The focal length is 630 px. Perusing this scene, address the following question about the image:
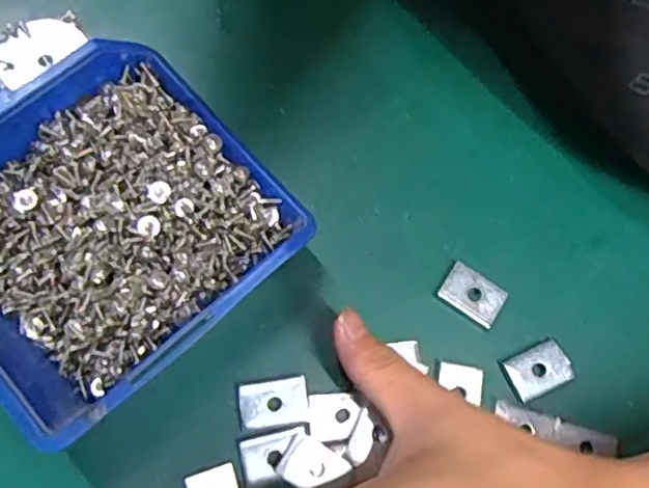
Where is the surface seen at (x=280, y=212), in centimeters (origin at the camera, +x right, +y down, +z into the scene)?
(-1.7, -1.2, 24.8)

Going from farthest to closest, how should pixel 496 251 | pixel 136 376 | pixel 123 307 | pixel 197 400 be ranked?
pixel 496 251 > pixel 197 400 > pixel 123 307 > pixel 136 376

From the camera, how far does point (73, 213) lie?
245 mm

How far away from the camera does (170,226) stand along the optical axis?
24.6 cm

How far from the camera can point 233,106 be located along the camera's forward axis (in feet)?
0.985

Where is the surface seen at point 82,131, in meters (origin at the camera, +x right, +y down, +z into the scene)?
(-0.094, -0.044, 0.245)

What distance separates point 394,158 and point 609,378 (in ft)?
0.461

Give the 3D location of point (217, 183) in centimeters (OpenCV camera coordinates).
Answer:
(-4.2, -2.4, 24.8)

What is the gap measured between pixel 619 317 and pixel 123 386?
0.722 feet

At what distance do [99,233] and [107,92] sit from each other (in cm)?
5.5

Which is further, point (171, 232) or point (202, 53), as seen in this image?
point (202, 53)

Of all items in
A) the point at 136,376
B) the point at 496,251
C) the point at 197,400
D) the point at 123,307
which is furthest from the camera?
the point at 496,251

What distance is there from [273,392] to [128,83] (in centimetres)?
14.1

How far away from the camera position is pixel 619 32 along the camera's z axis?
232mm

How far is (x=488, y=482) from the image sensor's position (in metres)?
0.201

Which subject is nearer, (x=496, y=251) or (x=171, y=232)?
(x=171, y=232)

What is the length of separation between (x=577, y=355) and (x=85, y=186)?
0.735 feet

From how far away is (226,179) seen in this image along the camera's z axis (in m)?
0.249

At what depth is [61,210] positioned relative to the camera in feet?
0.805

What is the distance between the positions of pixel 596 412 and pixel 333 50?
211 mm

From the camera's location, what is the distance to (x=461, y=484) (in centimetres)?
20.3

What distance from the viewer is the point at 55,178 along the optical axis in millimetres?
244

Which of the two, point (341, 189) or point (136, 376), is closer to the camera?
point (136, 376)
